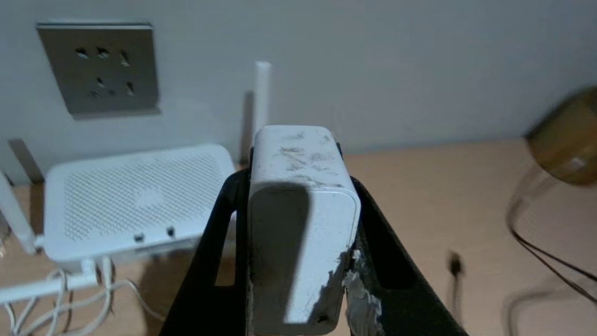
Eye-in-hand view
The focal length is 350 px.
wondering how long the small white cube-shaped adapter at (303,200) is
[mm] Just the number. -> 69
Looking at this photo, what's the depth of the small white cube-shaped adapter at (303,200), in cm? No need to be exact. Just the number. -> 9
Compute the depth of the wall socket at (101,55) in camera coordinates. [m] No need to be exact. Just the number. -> 0.30
